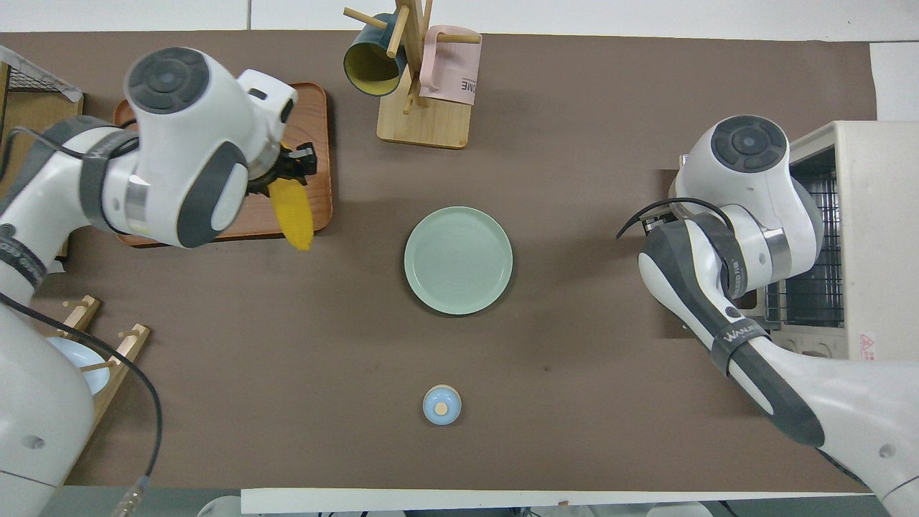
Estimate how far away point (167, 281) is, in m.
0.845
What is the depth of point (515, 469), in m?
0.819
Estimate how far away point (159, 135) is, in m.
0.434
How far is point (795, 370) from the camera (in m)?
0.404
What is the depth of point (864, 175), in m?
0.662
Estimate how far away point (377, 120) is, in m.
0.869
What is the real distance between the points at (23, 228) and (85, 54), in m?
0.641
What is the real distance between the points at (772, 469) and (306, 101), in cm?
102.2
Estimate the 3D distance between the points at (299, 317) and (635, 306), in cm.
58.1
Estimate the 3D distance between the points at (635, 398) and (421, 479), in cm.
38.8
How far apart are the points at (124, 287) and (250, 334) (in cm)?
23.3
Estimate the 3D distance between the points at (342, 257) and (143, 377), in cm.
39.2
